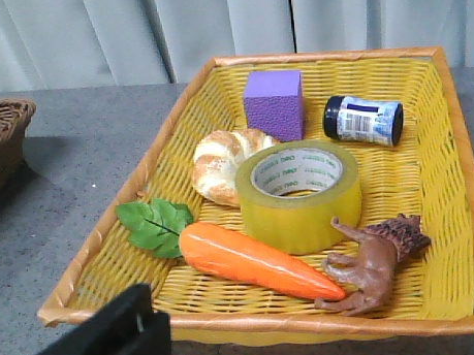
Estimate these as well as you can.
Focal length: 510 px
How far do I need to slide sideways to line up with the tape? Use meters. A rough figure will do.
0.02 meters to the left.

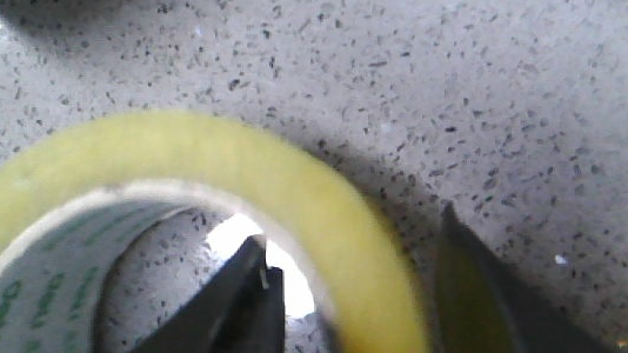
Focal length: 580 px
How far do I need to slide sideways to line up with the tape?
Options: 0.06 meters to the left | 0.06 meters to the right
0.06 meters to the left

